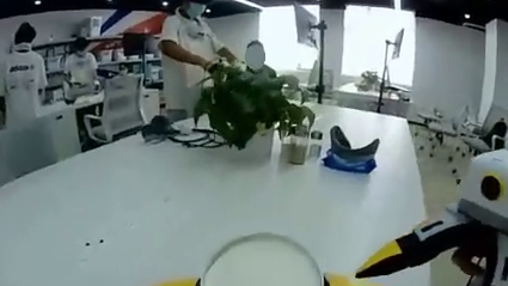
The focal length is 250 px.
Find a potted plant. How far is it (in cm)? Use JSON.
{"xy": [246, 105], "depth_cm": 71.2}
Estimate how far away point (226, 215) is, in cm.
54.8
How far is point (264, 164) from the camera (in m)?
0.82
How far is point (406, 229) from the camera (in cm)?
49.2
